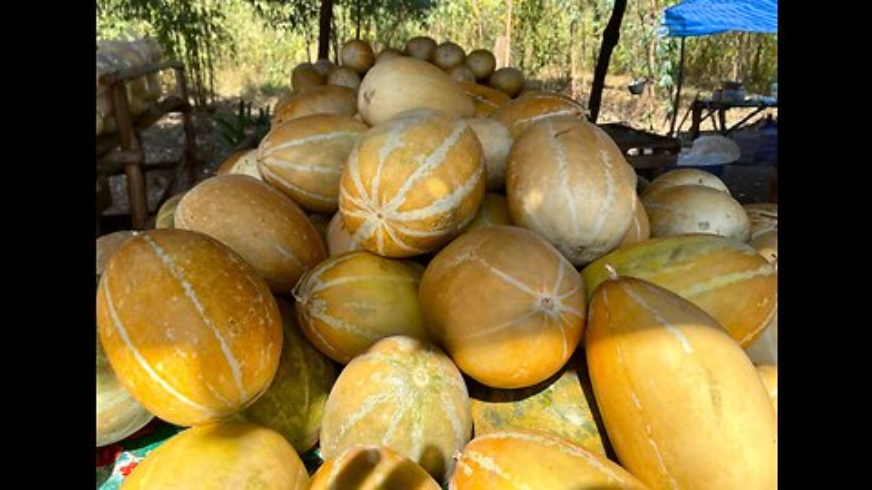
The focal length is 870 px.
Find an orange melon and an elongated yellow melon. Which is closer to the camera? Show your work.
Orange melon: at (188, 325), depth ≈ 107.5 cm
Elongated yellow melon: at (702, 278), depth ≈ 121.8 cm
Depths: 107.5 < 121.8
Closer: orange melon
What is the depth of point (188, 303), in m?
1.086
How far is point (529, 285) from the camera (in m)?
1.155
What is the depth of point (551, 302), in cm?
115.0
